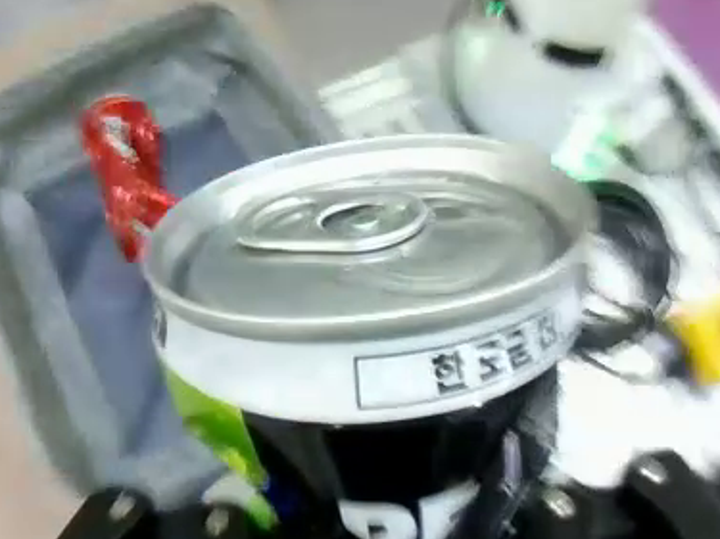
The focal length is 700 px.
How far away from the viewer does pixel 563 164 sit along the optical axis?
0.62 metres

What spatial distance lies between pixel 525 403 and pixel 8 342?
0.34 metres

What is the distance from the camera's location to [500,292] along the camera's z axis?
0.298ft

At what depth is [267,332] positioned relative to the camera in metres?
0.09

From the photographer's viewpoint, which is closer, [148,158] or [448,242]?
[448,242]

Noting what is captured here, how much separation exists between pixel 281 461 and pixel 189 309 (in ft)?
0.09

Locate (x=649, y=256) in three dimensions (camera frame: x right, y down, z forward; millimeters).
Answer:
(270, -10, 610)

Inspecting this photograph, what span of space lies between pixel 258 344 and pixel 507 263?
0.125 ft

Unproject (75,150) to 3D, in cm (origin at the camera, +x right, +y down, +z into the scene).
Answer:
(-20.6, -8.7, 47.4)

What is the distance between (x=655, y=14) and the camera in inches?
26.41

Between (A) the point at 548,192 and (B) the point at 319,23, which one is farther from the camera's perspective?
(B) the point at 319,23

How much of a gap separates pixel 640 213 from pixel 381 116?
10.69 inches

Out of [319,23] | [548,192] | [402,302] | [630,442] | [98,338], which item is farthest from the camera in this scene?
[319,23]

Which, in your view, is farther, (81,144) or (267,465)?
(81,144)

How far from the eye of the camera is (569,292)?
0.323ft

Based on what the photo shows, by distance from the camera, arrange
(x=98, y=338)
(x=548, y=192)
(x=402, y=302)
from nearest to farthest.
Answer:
(x=402, y=302) < (x=548, y=192) < (x=98, y=338)

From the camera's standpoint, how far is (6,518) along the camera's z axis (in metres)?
0.39

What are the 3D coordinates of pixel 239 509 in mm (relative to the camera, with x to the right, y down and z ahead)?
(-19, 39, 107)

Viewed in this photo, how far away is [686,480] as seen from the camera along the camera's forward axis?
0.346ft

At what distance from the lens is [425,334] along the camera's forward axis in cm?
8.8

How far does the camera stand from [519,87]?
58.2cm

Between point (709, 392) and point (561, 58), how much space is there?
1.055ft

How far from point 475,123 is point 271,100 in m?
0.26
